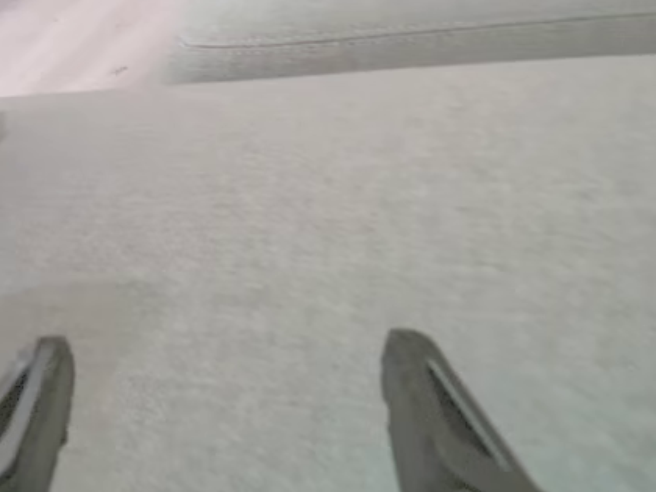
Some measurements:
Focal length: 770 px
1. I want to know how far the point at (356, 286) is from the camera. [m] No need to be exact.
0.20 m.
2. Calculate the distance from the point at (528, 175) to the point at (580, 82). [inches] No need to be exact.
3 in.
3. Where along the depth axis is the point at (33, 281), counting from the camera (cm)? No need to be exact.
22 cm.
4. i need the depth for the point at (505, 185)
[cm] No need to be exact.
24 cm.
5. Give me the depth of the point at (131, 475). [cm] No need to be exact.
16 cm.
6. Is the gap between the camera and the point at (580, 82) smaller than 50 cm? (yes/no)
Yes.
